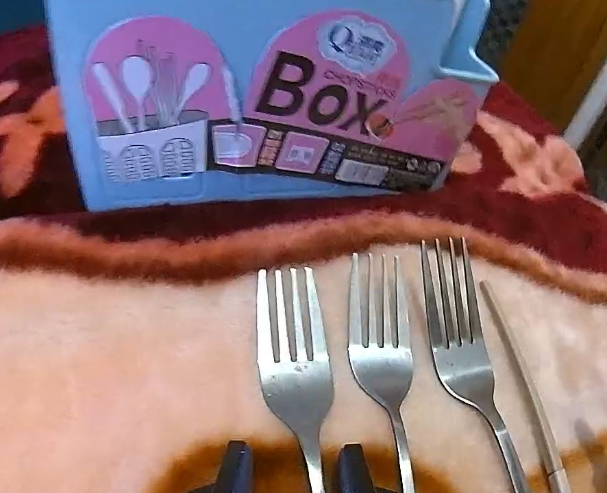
The segment joining the blue box seen at (239, 81) and the blanket-covered bench seen at (0, 424) has a length of 14.3 cm.
The segment joining point (50, 293) and point (157, 51) has a length of 9.4 cm.
The segment joining point (397, 166) and point (217, 253) has a length of 9.6 cm.
The segment joining point (140, 109) and point (245, 109) has a length of 3.9 cm.
Between the blanket-covered bench seen at (0, 424) and point (50, 293), the one lying at greater depth is point (50, 293).
The camera is separated from point (116, 408) by 11.4 cm.
